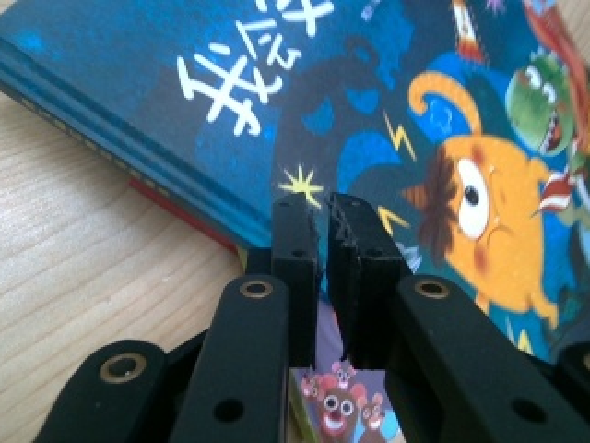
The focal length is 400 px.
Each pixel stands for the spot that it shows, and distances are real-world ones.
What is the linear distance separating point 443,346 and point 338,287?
3.6 cm

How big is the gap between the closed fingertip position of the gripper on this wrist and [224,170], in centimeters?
3.7

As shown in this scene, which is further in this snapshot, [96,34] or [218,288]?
[218,288]

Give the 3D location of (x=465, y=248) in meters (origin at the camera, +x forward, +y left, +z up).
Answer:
(0.164, -0.069, -0.011)

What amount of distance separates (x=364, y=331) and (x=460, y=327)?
0.073 ft

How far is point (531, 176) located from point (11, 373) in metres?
0.224

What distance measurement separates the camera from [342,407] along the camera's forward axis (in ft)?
0.432

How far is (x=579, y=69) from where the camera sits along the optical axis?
24.7 centimetres

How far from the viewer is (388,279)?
79 millimetres

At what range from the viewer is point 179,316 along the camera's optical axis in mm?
135

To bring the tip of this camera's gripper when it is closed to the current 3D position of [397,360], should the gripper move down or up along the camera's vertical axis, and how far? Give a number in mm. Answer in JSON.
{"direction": "down", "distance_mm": 20}

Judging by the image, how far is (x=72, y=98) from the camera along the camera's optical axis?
110mm

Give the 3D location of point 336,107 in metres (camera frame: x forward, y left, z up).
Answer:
(0.151, -0.015, 0.043)

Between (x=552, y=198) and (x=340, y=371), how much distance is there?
0.469 feet

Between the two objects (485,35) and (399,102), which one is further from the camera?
(485,35)

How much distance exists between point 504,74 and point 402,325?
0.188 meters

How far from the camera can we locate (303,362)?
83 millimetres

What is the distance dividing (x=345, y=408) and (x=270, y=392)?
93 mm

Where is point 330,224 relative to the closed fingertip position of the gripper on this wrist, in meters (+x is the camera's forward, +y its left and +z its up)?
(-0.010, -0.004, 0.006)

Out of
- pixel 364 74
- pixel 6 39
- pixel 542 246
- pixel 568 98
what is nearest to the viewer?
pixel 6 39

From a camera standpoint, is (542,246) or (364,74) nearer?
(364,74)

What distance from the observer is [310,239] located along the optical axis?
8.5 cm

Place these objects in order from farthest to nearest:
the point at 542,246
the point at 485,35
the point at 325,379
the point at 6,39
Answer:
the point at 485,35, the point at 542,246, the point at 325,379, the point at 6,39

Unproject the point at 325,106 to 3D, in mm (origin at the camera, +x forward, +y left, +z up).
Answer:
(149, -11, 43)

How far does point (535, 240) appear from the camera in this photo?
186mm

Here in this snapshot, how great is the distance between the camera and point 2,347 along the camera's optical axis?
0.110 m

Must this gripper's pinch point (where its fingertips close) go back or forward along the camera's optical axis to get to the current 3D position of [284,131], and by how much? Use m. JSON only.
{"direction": "forward", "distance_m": 0.025}
